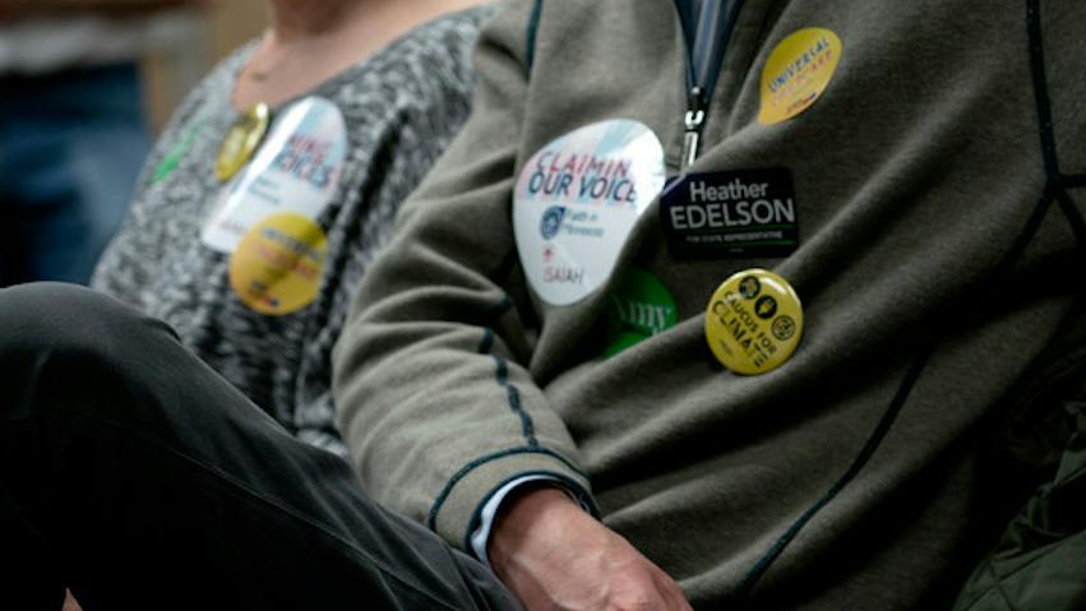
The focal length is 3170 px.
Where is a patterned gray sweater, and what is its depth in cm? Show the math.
Location: (350, 217)
Opposite edges: (186, 343), (481, 7)
Size in pixels = sqrt((481 - 186)^2 + (343 - 7)^2) = 447 px
Real size ≈ 33.3 cm
Distance from the camera = focal length * real size / size in pixels = 3170 * 33.3 / 447 = 236.2 cm
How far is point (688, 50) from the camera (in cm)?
215.4
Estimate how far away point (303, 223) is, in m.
2.329
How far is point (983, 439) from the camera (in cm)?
203.9
